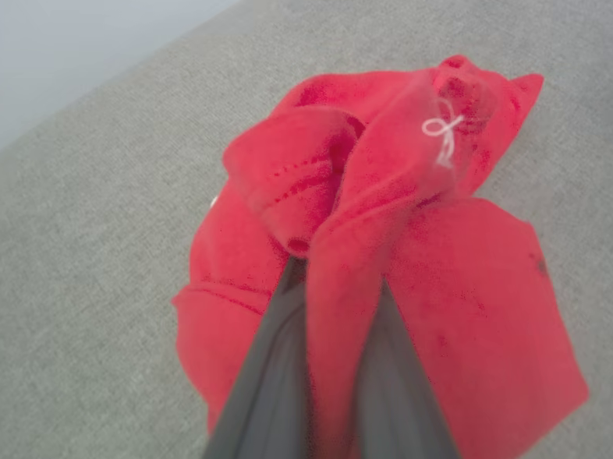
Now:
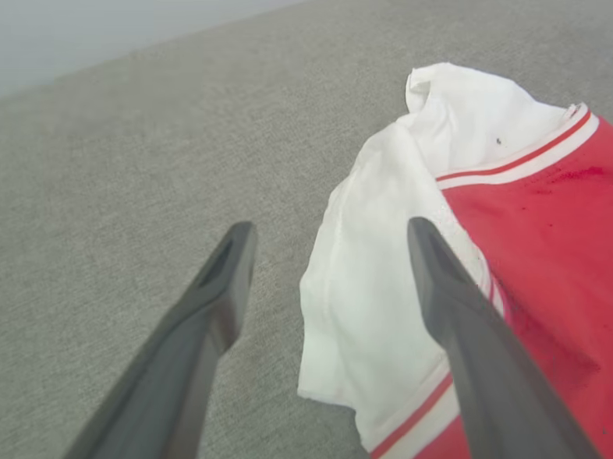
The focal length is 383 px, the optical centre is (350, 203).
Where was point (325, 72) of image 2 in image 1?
[236, 110]
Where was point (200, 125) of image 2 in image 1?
[114, 204]
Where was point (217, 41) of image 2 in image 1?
[118, 97]
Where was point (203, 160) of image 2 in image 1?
[125, 245]
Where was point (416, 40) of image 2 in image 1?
[325, 48]
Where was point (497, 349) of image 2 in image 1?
moved
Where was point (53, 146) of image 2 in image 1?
out of view
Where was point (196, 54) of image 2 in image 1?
[99, 118]
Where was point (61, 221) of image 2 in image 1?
out of view
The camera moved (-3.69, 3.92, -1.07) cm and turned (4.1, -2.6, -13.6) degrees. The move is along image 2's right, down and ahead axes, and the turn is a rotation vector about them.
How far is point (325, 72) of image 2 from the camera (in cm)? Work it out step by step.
In image 1: (236, 110)
Lens distortion: small
With the camera's turn undone = (236, 110) rotated by (-4.1, 2.6, 13.6) degrees = (277, 118)
Shift in x = 277 − 325 = -48 px
Pixels from centre = 277 − 350 = -73 px
Depth = (focal length × move right − pixels from centre × move ahead) / shift = (383 × (-3.69) − (-73) × (-1.07)) / (-48) = (-1413.27 − 78.11) / (-48) = -1491.38 / (-48) = 31.1 cm
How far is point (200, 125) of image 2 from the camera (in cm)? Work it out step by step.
In image 1: (114, 204)
Lens distortion: small
With the camera's turn undone = (114, 204) rotated by (-4.1, 2.6, 13.6) degrees = (141, 179)
Shift in x = 141 − 200 = -59 px
Pixels from centre = 141 − 350 = -209 px
Depth = (focal length × move right − pixels from centre × move ahead) / shift = (383 × (-3.69) − (-209) × (-1.07)) / (-59) = (-1413.27 − 223.63) / (-59) = -1636.9 / (-59) = 27.7 cm
